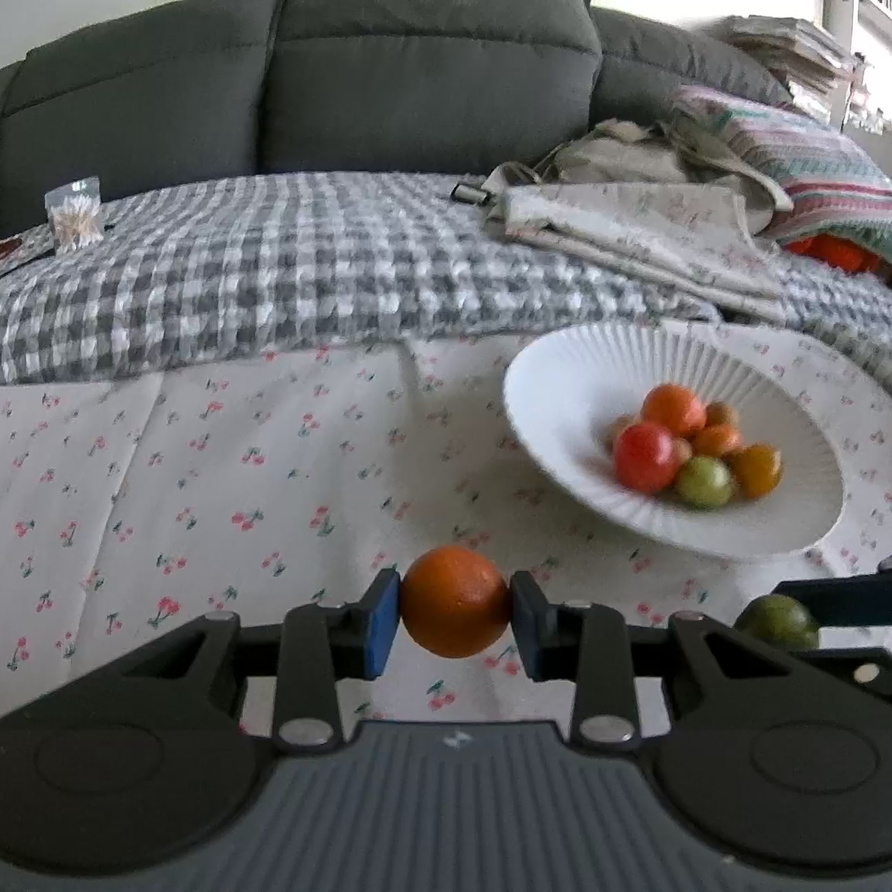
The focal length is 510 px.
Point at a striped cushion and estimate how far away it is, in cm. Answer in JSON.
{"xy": [827, 172], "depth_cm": 49.4}
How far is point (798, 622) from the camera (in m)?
0.133
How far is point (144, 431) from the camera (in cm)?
29.8
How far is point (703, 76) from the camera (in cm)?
74.4
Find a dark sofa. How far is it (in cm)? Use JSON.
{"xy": [326, 90], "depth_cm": 67.3}
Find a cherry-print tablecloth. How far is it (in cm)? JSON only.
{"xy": [189, 481], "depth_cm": 26.7}
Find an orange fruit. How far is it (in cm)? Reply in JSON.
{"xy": [454, 601], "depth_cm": 13.4}
